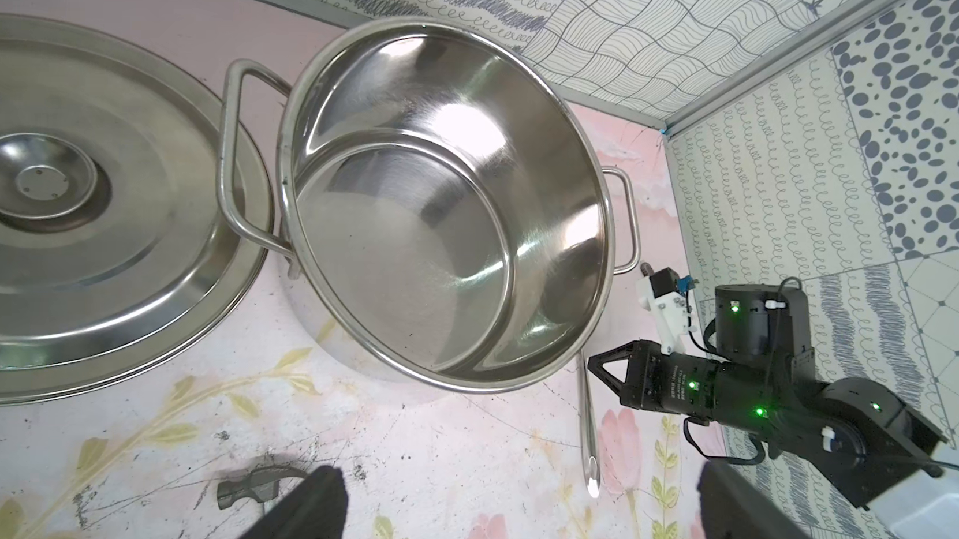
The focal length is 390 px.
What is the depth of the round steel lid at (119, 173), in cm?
29.6
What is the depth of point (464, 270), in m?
0.45
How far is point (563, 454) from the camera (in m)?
0.47
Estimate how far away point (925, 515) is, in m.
0.26
